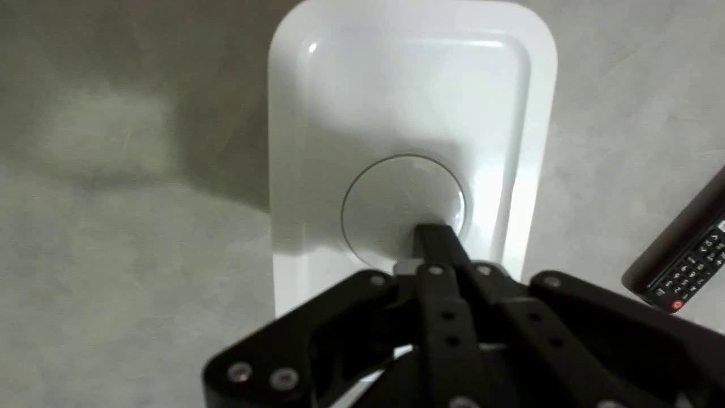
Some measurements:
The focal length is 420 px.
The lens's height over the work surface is 12in.
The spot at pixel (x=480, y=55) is 6in above the work surface.
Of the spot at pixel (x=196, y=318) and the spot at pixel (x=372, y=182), the spot at pixel (x=372, y=182) is higher.
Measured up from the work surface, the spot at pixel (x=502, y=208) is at 6in.
